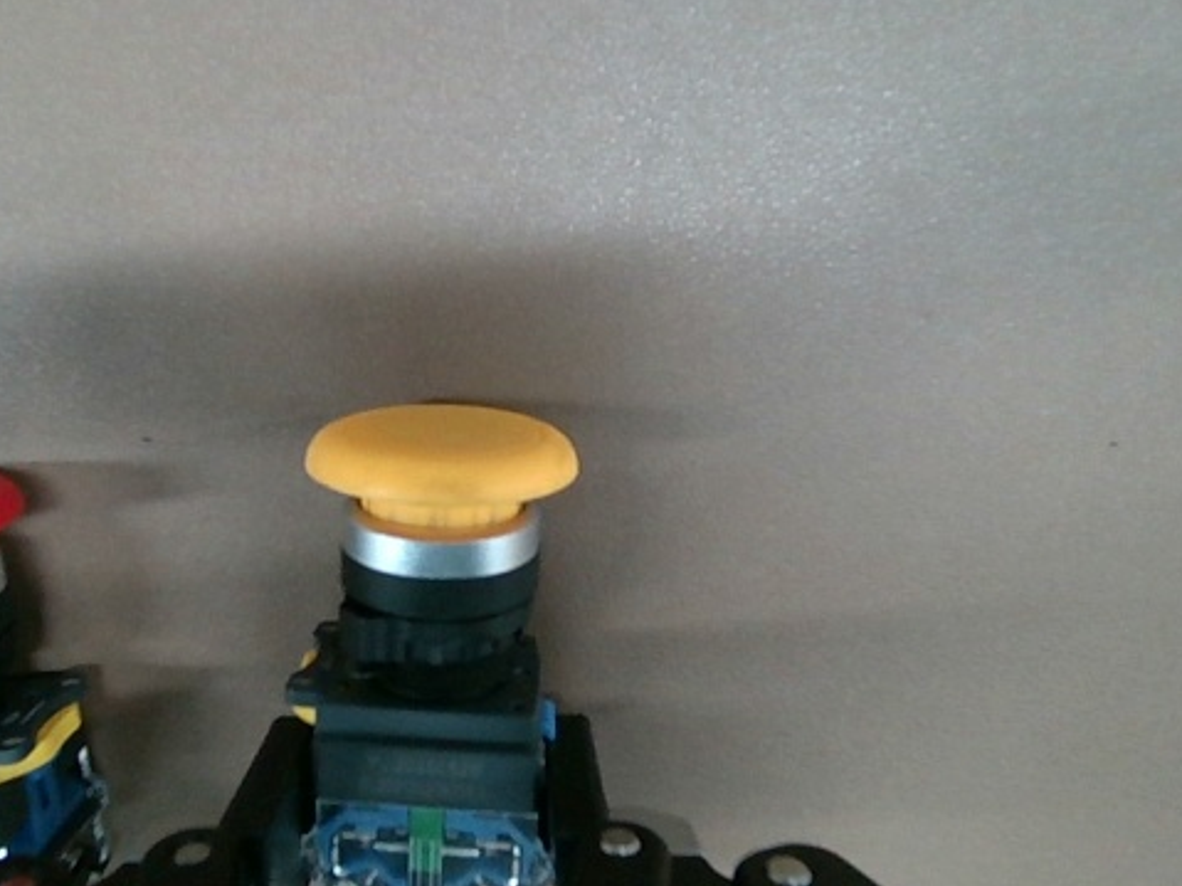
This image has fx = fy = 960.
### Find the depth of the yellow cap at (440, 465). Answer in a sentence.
The yellow cap at (440, 465) has a depth from the camera of 0.135 m.

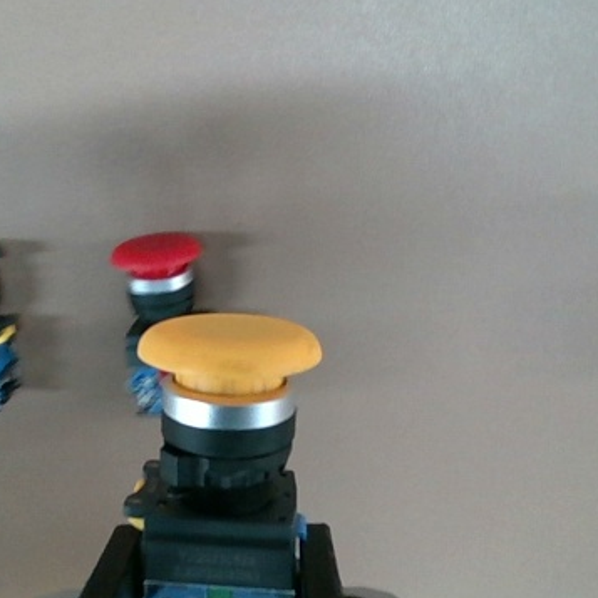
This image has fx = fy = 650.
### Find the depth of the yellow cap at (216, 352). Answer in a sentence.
The yellow cap at (216, 352) has a depth from the camera of 0.137 m.

